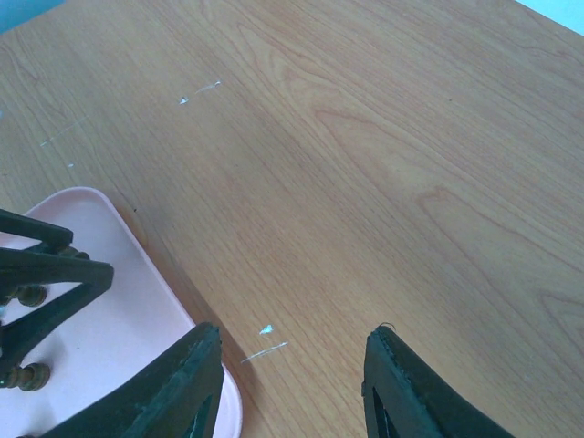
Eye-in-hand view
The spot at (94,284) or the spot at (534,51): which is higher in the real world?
The spot at (94,284) is higher.
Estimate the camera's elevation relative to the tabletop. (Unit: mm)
The camera is at 225 millimetres.
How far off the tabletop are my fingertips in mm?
I'd estimate 124 millimetres.
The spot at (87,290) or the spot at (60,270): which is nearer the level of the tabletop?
The spot at (87,290) is lower.
